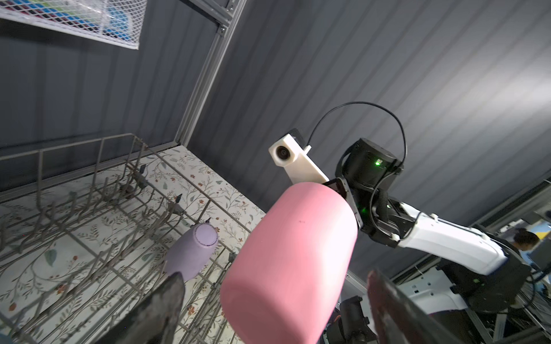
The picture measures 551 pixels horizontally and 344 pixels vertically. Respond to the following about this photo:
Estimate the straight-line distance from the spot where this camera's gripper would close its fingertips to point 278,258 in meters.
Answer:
0.020

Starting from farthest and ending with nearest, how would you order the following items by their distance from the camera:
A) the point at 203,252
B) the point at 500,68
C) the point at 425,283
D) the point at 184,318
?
1. the point at 500,68
2. the point at 425,283
3. the point at 184,318
4. the point at 203,252

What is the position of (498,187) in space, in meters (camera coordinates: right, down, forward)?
(0.670, 0.044, 0.576)

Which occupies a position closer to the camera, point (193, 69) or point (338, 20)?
point (338, 20)

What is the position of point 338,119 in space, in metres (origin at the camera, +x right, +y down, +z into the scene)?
(0.207, -0.162, 0.634)

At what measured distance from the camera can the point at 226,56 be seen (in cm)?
66.5

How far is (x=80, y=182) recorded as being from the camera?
0.453m

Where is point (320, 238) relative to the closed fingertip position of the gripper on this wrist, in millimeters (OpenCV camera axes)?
(30, -9, 32)

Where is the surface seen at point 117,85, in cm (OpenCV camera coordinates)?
(-36.7, -18.7, 44.7)

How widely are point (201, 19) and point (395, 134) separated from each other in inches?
25.80

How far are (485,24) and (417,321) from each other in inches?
28.96

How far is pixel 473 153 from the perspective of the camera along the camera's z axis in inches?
22.30

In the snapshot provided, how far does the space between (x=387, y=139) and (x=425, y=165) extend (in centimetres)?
14.1

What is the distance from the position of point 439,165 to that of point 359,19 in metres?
0.472

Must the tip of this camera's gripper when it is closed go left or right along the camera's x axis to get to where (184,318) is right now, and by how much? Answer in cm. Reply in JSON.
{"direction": "left", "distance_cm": 18.1}

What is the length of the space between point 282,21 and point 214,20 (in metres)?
0.208

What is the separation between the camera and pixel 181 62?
57.3cm

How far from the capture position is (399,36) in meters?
0.526

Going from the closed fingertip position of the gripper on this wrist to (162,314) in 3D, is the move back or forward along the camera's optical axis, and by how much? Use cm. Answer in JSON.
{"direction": "back", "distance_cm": 1.8}

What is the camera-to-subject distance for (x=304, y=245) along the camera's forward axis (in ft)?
0.395

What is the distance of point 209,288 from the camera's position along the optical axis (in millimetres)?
451

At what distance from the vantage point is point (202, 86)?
70.4 cm

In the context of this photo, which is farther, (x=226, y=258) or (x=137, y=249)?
(x=226, y=258)

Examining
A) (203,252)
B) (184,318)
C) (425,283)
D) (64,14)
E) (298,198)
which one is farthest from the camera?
(425,283)

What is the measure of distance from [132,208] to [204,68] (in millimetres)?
478

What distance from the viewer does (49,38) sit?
12.04 inches
